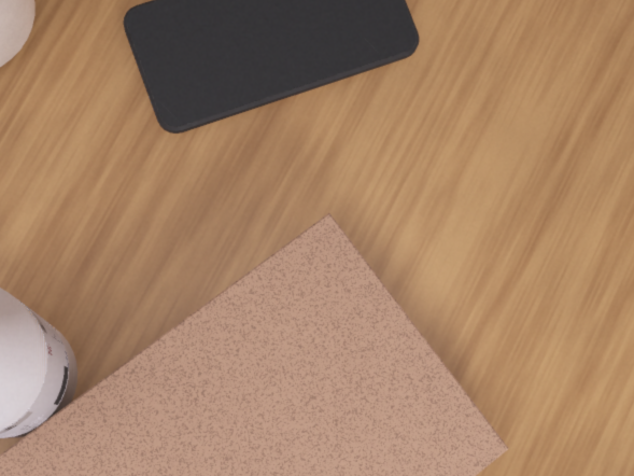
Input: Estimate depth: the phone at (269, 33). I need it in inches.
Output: 23.5 inches
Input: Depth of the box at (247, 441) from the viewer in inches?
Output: 20.5 inches
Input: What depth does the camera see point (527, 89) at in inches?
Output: 24.2 inches
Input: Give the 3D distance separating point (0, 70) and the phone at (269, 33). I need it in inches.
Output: 5.4 inches
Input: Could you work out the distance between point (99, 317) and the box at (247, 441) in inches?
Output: 4.2 inches
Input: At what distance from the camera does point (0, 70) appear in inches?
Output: 23.1 inches
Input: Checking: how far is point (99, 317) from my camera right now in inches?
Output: 22.5 inches
